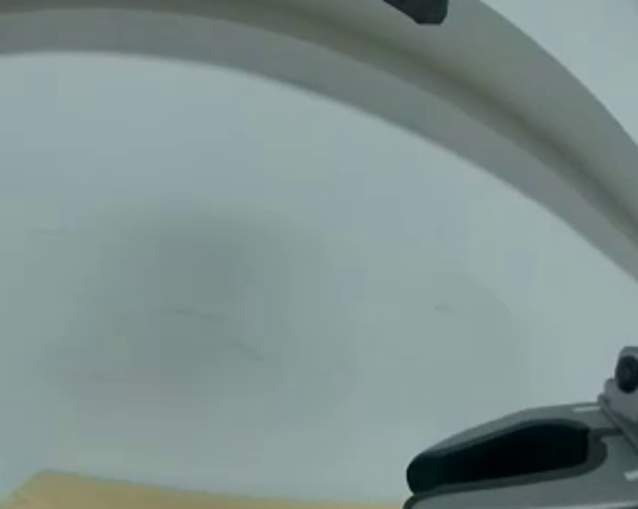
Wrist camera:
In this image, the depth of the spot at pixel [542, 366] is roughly 55 centimeters.
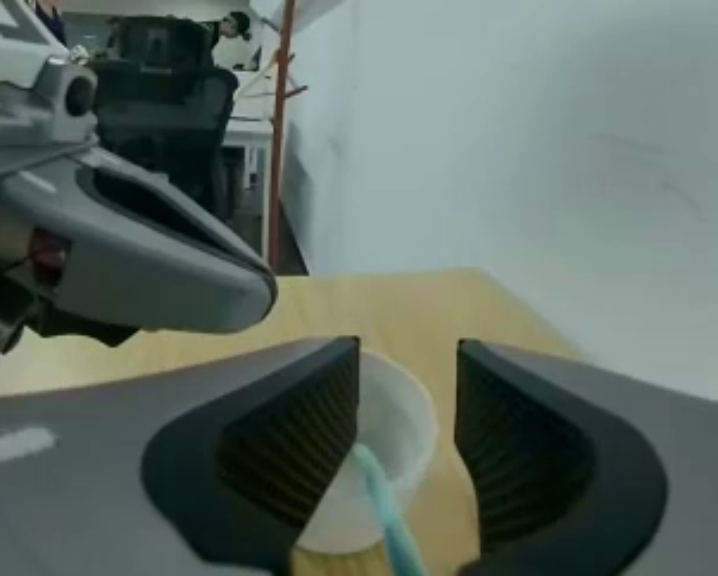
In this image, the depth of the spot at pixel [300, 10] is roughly 186 centimeters.
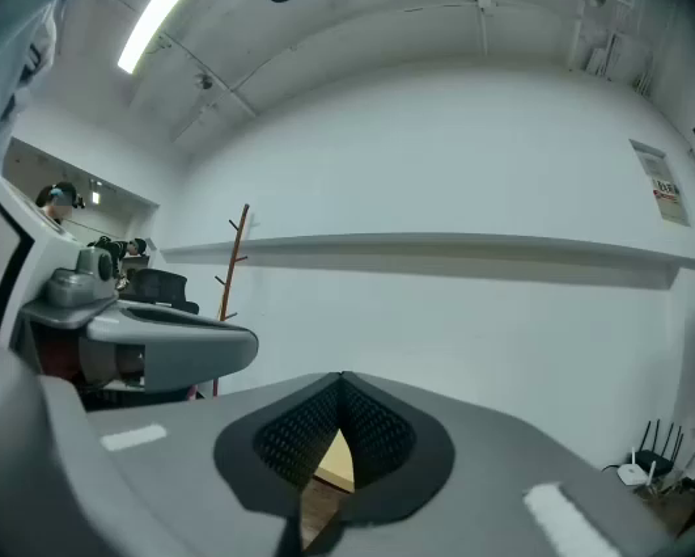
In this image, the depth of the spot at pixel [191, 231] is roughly 175 centimeters.
